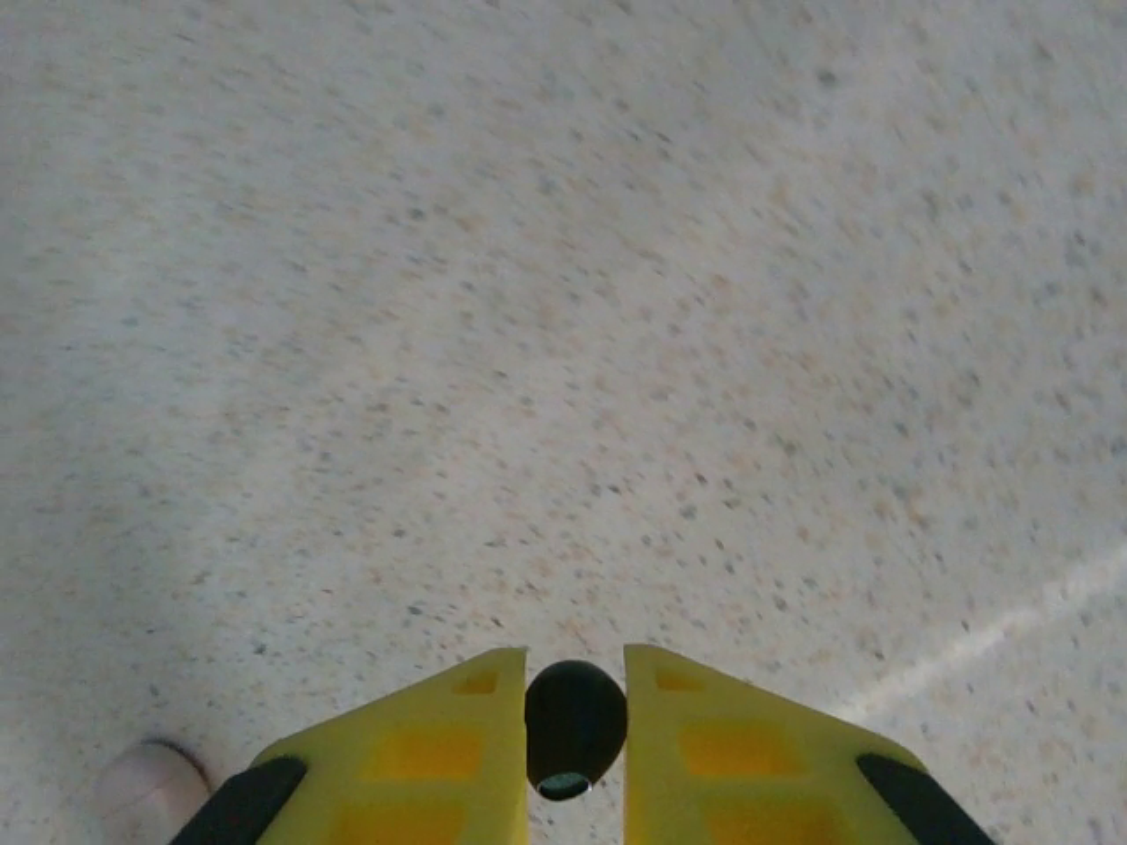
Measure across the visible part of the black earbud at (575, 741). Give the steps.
Real size ≈ 1.5 cm
Edges: (575, 661), (575, 796)
Size in the image = 796 - 661 = 135 px
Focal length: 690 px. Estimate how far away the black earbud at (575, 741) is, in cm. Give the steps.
Depth = focal length * real size / size in the image = 690 * 1.5 / 135 = 7.7 cm
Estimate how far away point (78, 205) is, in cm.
24.0
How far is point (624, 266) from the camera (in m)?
0.181
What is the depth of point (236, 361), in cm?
23.0
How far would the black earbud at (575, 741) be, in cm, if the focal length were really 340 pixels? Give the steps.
Depth = focal length * real size / size in the image = 340 * 1.5 / 135 = 3.8 cm
